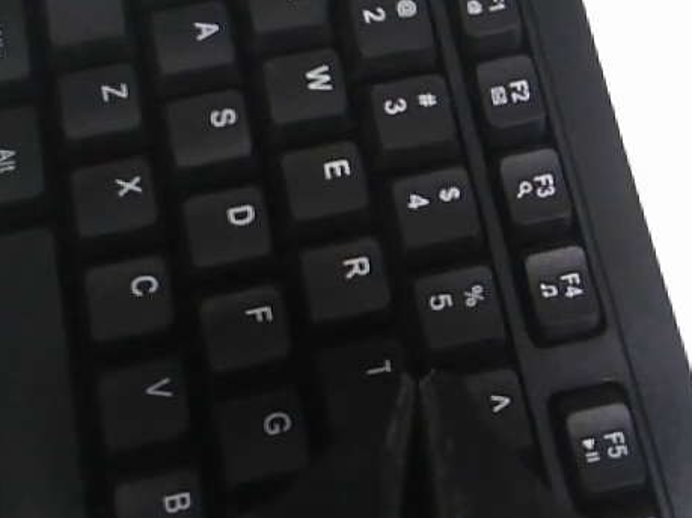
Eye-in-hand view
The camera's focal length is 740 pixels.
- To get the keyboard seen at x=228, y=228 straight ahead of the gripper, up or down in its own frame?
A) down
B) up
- B)
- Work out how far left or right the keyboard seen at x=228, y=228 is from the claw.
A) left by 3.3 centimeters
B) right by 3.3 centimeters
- A)
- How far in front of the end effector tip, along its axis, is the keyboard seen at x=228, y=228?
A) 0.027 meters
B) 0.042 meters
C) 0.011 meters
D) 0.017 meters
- A)
